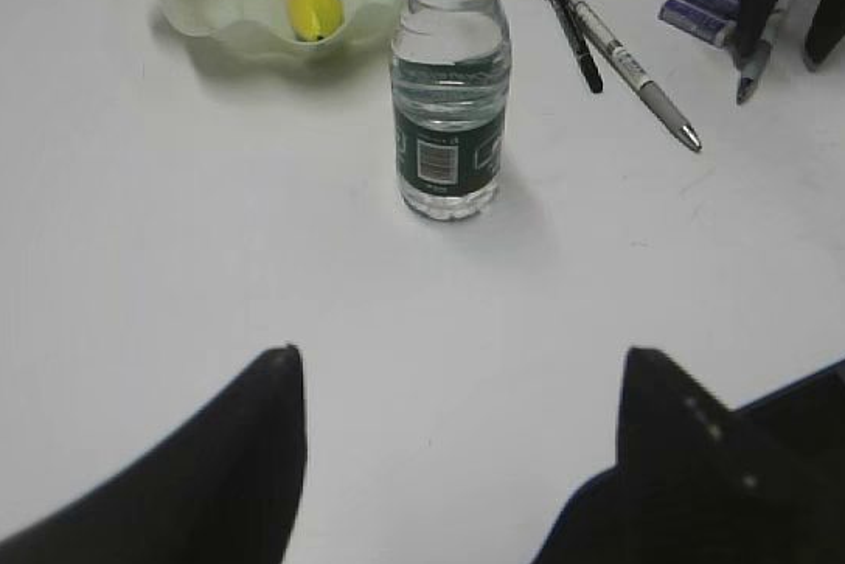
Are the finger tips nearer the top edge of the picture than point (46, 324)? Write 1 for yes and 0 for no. 0
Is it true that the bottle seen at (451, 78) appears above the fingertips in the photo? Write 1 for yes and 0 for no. 1
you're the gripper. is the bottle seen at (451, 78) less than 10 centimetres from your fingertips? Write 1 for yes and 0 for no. 0
